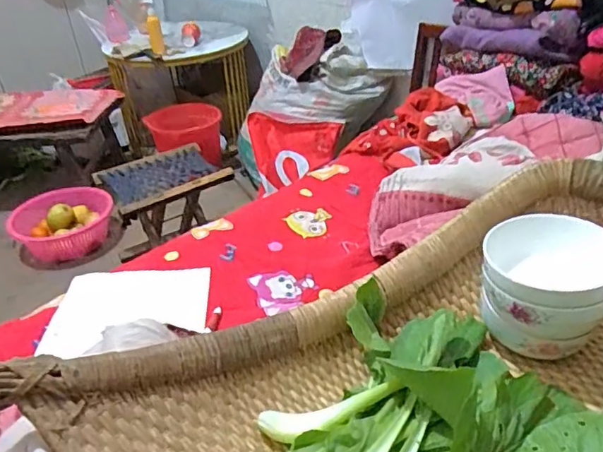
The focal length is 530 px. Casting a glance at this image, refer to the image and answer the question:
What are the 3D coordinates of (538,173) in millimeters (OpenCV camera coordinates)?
(287, -64, 646)

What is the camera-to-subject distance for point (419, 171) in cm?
82.1

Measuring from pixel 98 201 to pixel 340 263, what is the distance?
1240 mm

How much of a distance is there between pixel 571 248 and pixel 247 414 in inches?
15.50

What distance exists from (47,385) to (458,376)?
32.3cm

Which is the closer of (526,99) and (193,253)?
(193,253)

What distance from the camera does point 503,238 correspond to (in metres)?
0.593

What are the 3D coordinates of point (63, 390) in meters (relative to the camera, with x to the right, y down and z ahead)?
(-0.180, 0.125, 0.406)

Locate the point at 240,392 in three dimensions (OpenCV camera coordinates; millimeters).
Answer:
(-56, 153, 492)

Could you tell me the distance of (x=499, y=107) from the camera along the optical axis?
3.790ft

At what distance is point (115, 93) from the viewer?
2063mm

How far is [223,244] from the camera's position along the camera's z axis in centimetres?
83.1

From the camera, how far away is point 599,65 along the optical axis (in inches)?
41.94

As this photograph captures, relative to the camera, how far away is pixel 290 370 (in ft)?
1.715

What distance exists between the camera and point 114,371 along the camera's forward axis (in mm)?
431

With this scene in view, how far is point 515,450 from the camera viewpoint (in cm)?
46.7

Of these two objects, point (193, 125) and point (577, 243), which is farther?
point (193, 125)

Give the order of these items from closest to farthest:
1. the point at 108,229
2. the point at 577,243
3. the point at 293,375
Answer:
the point at 293,375 → the point at 577,243 → the point at 108,229

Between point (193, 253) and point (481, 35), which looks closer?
point (193, 253)

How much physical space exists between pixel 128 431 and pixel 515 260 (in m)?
0.434

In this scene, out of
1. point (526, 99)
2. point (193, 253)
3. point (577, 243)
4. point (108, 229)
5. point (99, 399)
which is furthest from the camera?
point (108, 229)

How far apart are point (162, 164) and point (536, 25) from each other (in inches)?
39.71

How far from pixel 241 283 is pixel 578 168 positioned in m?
0.462
